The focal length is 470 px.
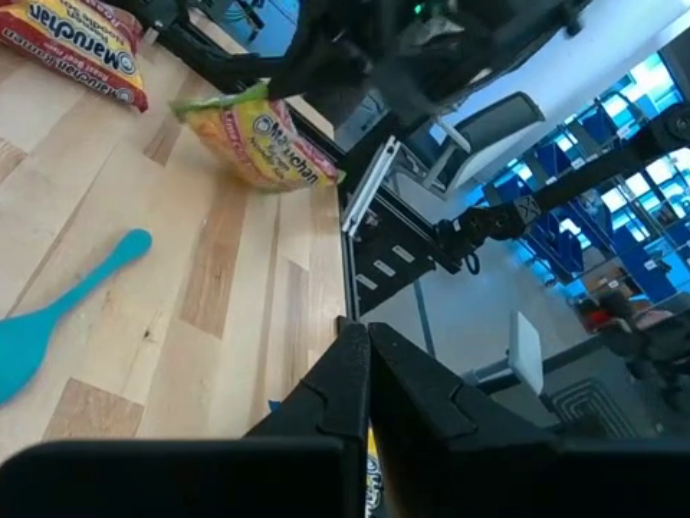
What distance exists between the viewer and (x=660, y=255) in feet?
14.121

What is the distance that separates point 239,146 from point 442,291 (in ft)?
9.352

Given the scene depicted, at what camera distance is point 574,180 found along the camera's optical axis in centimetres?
69.9

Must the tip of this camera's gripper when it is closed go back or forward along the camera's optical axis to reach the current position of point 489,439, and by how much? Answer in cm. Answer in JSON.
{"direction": "back", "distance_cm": 5.2}

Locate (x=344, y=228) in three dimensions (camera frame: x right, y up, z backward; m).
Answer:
(-0.002, 0.041, -0.622)

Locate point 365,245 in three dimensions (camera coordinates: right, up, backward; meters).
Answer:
(0.033, 0.022, -0.766)

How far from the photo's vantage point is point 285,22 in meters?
3.338

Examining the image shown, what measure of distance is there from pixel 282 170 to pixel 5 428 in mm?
315

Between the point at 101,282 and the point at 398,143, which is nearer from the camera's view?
the point at 101,282

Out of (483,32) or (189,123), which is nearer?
(483,32)

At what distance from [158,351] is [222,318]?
0.068 meters

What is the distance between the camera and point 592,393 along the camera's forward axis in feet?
4.025

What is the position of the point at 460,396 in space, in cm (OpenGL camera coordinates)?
(1.7, -2.1, -7.0)

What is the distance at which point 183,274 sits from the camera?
1.196ft

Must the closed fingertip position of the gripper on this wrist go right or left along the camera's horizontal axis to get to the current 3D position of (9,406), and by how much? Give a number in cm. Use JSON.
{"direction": "left", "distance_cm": 17.5}

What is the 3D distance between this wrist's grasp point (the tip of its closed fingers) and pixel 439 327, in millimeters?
2771

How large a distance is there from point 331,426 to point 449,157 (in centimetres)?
281.8

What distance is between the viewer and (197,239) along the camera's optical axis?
402 millimetres

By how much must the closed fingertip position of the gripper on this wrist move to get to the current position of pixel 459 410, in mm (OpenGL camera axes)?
(10, -1, 44)

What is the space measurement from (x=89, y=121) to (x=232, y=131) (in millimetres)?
120

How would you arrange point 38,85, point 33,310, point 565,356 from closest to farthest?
point 33,310, point 38,85, point 565,356

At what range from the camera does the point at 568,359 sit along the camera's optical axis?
1313 millimetres

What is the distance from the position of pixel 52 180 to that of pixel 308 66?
0.212 metres

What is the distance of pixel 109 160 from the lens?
0.377 metres

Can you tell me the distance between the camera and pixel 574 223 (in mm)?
4535

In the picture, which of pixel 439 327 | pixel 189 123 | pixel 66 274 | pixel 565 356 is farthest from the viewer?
pixel 439 327

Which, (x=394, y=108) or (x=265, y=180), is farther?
(x=265, y=180)
